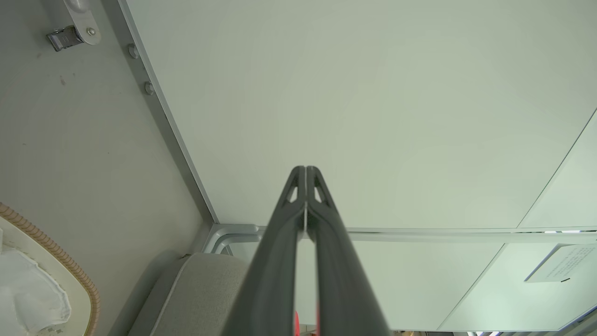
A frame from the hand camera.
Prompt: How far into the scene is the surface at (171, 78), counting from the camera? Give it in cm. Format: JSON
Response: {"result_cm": 57.3}

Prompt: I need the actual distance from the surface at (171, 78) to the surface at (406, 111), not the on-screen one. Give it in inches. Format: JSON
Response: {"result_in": 23.7}

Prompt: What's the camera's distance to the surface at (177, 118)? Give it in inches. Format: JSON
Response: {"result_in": 25.3}

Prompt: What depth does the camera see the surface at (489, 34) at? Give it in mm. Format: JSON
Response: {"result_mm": 444}

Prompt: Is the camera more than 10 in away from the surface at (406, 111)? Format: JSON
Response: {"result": true}

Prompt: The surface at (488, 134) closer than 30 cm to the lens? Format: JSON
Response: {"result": false}

